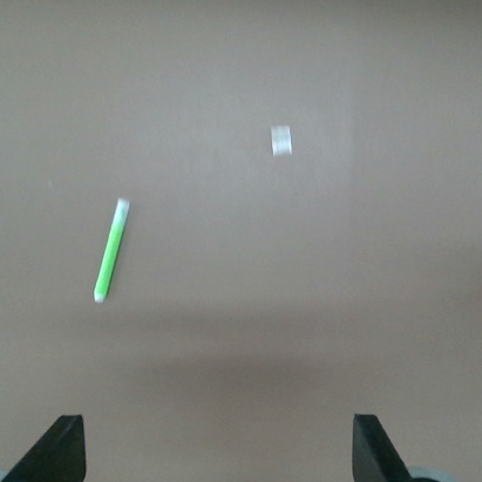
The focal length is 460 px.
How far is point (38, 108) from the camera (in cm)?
57.4
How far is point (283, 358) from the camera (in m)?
0.605
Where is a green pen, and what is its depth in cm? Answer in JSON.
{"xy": [121, 212], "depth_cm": 58.2}
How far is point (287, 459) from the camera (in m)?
0.618
